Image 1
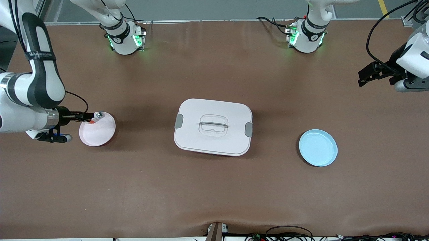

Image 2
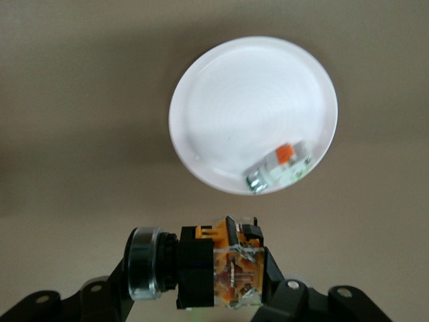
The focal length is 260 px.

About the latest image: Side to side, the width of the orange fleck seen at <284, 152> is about 2.0 cm.
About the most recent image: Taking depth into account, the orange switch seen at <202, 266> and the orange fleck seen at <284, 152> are 21.3 cm apart.
